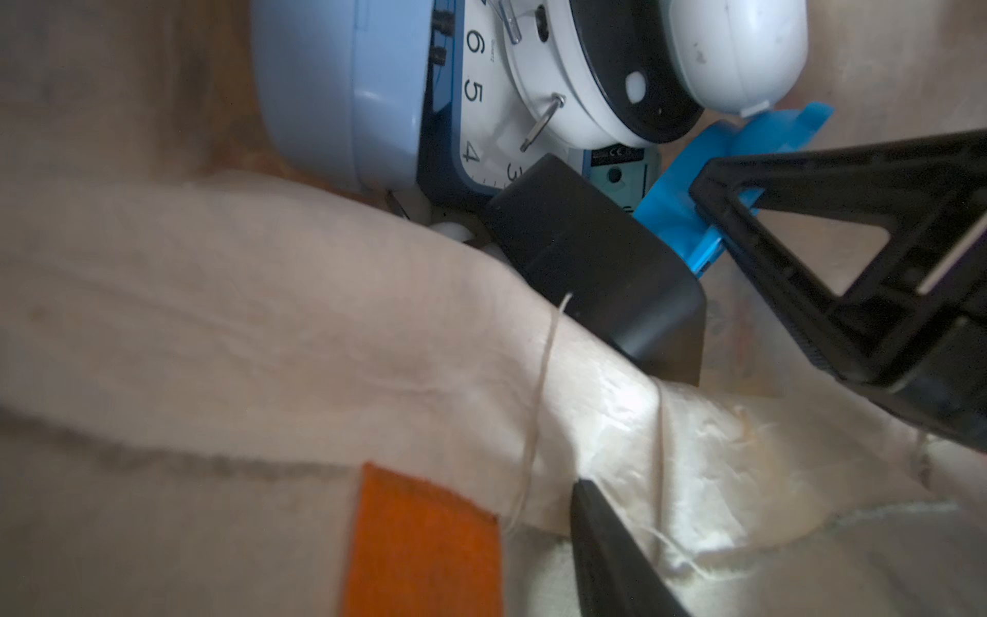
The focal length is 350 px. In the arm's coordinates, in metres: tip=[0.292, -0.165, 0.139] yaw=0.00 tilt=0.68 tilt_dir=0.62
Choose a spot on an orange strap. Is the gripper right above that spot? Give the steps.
Orange strap: at (426, 541)
Spot straight below the gripper: (499, 501)
Gap right in the picture ≈ -0.026 m
Gap up in the picture ≈ 0.007 m (measured parallel to the ground, though from here the point appears below the landing spot)
Picture right, in the arm's axes = (cos(yaw), sin(yaw)) = (cos(0.00), sin(0.00)) = (1.000, 0.000)
Picture up, in the arm's axes = (-sin(yaw), cos(yaw)) = (0.000, 1.000)
Move = gap right × picture right + gap up × picture up = -0.026 × (1.000, 0.000) + 0.007 × (0.000, 1.000) = (-0.026, 0.007) m
Goal = tip + move = (0.292, -0.165) + (-0.026, 0.007) = (0.266, -0.158) m
Length of the move = √((-0.026)² + 0.007²) = 0.027 m
Lined up (within 0.02 m)? 0.027 ≥ 0.02, so no
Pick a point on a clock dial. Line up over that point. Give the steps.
Clock dial: at (491, 112)
Spot straight below the gripper: (499, 501)
Gap right in the picture ≈ 0.053 m (measured parallel to the ground, though from here the point appears left of the landing spot)
Gap up in the picture ≈ 0.137 m
Picture right, in the arm's axes = (cos(yaw), sin(yaw)) = (cos(0.00), sin(0.00)) = (1.000, 0.000)
Picture up, in the arm's axes = (-sin(yaw), cos(yaw)) = (0.000, 1.000)
Move = gap right × picture right + gap up × picture up = 0.053 × (1.000, 0.000) + 0.137 × (0.000, 1.000) = (0.053, 0.137) m
Goal = tip + move = (0.292, -0.165) + (0.053, 0.137) = (0.345, -0.028) m
Length of the move = √(0.053² + 0.137²) = 0.147 m
Already lined up (within 0.02 m)? 0.147 ≥ 0.02, so no
